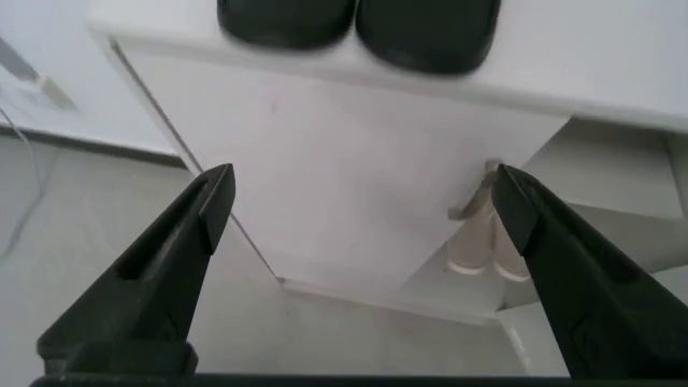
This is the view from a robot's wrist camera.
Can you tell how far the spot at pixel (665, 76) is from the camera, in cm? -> approx. 24.4 centimetres
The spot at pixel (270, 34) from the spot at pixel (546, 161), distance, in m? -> approx. 0.414 metres
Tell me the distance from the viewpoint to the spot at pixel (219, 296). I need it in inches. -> approx. 36.5 inches
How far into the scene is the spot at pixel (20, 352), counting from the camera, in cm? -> approx. 86.1 centimetres
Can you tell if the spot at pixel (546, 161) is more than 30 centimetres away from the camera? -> yes
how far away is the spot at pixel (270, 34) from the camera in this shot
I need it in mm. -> approx. 219 millimetres
